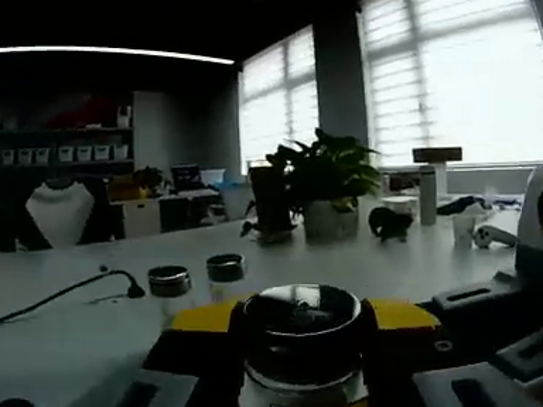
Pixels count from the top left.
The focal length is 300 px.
1. Along the viewing direction, how far away is the surface at 308,116 (metres)? Leave out the unit.
3.22
2. Along the viewing direction, how far away is the surface at 81,260 (metres)? Leave out the unit.
0.77
3. Along the viewing direction, how far away is the surface at 130,156 (metres)? Leave out the unit.
4.56
4. Along the viewing direction, how far away is the surface at 523,36 (metres)? Leave out the unit.
1.27
5. Along the viewing direction, how far away is the surface at 297,72 (metres)? Leave out the unit.
3.28
